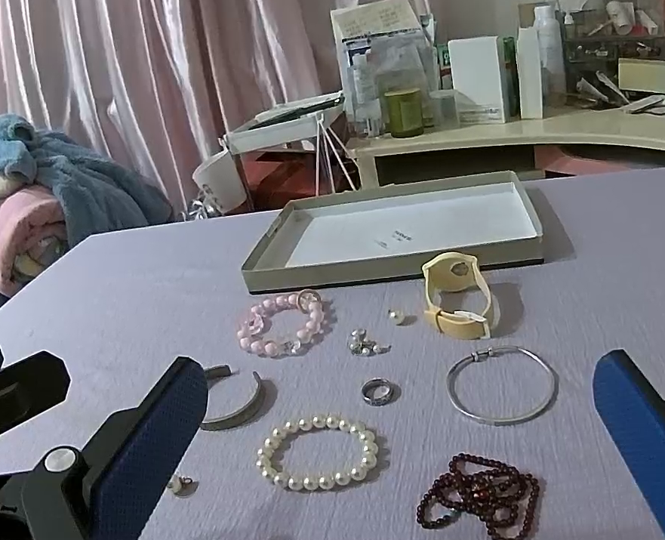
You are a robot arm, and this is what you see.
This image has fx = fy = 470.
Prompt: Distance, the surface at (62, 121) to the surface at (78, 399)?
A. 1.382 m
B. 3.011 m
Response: A

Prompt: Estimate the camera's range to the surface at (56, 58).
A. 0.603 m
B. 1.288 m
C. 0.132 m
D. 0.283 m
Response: B

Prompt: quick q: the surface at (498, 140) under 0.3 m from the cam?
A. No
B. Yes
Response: A

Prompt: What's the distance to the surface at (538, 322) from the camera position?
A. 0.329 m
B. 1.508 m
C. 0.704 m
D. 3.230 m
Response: A

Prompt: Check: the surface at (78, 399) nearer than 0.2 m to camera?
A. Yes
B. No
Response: B

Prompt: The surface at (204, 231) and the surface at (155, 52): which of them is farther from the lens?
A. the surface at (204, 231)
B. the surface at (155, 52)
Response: B

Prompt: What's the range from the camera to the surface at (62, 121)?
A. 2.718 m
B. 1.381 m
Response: B

